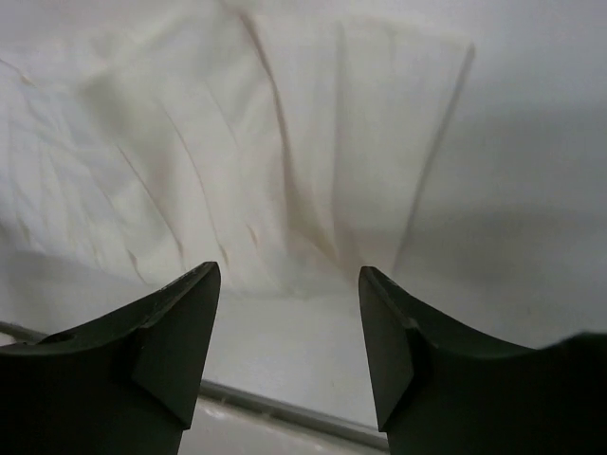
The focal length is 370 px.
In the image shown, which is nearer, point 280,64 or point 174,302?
point 174,302

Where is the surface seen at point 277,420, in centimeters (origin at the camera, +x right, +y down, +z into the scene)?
(-2.6, 18.8, 37.0)

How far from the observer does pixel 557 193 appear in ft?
0.576

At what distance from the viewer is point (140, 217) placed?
12.73 inches

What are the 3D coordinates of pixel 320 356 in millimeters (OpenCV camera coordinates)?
(13, 100, 300)

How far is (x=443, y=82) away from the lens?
17.7cm

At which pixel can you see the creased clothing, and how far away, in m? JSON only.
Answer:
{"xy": [266, 160], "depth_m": 0.240}

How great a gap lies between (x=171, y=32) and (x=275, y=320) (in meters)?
0.220

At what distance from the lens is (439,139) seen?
189 mm

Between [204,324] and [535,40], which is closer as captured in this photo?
[204,324]

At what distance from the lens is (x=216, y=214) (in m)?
0.281

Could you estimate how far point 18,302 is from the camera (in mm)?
538

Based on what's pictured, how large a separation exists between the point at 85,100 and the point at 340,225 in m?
0.226

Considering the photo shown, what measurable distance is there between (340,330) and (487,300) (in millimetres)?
106

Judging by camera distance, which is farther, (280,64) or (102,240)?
(102,240)

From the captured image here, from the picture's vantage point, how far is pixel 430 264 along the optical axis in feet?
0.725

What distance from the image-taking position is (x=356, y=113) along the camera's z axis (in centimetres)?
20.2

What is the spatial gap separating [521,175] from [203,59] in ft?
0.636

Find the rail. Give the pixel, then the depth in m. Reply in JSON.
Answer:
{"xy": [284, 407], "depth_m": 0.354}
